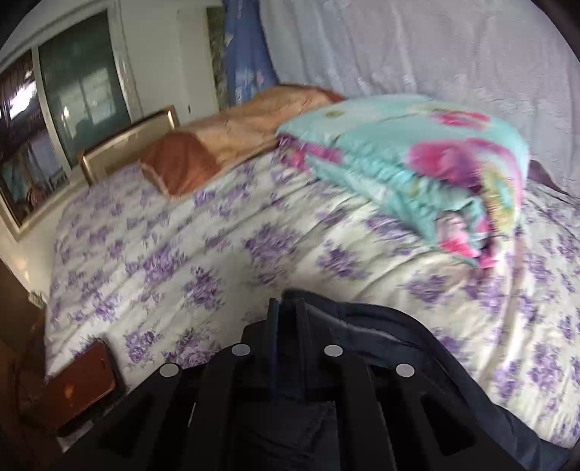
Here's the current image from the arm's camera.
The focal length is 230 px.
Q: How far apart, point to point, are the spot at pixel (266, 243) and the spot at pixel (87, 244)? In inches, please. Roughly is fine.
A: The actual distance between the spot at pixel (266, 243) and the spot at pixel (87, 244) is close to 15 in.
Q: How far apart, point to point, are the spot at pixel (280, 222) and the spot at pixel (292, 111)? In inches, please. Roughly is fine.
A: The actual distance between the spot at pixel (280, 222) and the spot at pixel (292, 111) is close to 16 in.
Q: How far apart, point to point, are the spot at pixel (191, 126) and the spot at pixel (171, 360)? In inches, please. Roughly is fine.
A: The actual distance between the spot at pixel (191, 126) and the spot at pixel (171, 360) is close to 20 in.
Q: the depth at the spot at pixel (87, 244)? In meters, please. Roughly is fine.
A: The spot at pixel (87, 244) appears at a camera distance of 0.33 m.
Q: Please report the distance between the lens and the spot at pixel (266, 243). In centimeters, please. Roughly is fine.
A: The range from the camera to the spot at pixel (266, 243) is 29 cm.
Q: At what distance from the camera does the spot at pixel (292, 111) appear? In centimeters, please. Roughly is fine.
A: In this image, the depth of the spot at pixel (292, 111) is roughly 56 cm.
